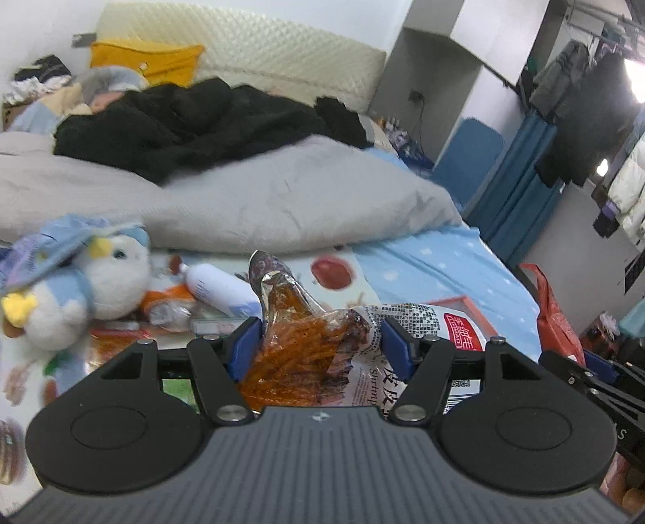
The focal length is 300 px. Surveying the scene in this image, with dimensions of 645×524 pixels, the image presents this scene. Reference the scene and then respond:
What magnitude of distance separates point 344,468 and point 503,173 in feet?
8.691

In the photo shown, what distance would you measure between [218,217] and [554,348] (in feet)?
1.711

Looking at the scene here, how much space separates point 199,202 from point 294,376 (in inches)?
18.39

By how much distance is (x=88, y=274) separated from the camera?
31.0 centimetres

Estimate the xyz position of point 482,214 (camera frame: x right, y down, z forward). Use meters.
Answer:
(1.392, -0.341, 2.354)

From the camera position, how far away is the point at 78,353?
0.301 metres

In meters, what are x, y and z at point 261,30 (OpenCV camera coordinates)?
(-0.345, -1.255, 1.342)

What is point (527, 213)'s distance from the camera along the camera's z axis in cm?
194.9

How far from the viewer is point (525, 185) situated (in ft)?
6.362

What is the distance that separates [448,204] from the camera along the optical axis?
887 mm

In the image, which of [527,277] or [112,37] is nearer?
[112,37]

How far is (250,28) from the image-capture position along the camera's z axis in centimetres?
131.2

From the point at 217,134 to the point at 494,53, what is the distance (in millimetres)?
1787

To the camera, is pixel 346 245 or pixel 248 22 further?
pixel 248 22

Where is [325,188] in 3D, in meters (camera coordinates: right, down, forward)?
(0.008, -0.153, 0.700)

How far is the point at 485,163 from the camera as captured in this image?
1549 mm

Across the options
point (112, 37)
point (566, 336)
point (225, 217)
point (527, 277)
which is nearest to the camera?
point (566, 336)

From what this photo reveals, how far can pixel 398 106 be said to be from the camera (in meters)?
1.957

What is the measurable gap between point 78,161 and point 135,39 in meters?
1.211

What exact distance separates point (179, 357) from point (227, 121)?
75.7 centimetres

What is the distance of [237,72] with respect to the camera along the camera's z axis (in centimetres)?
145.5

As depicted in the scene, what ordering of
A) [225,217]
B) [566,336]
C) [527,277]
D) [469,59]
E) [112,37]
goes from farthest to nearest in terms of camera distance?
[527,277], [469,59], [112,37], [225,217], [566,336]
